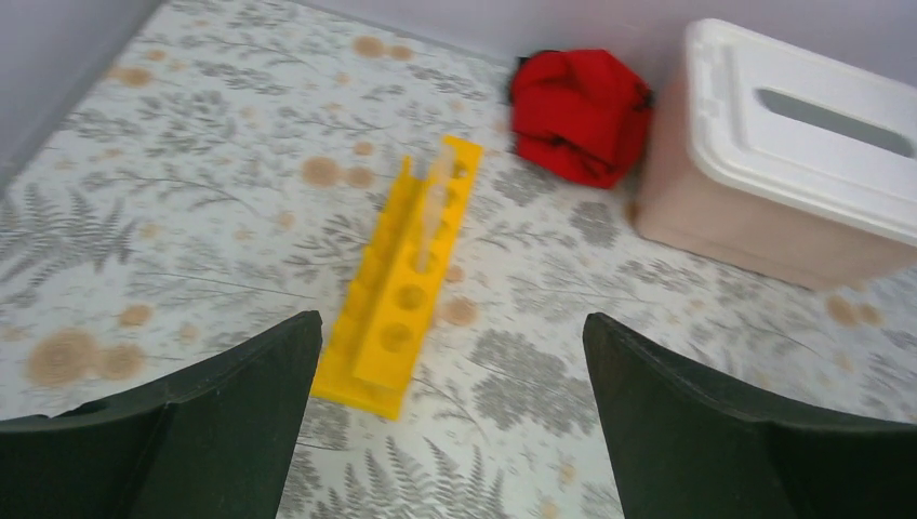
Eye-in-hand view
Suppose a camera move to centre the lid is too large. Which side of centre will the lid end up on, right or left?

left

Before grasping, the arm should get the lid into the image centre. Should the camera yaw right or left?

right

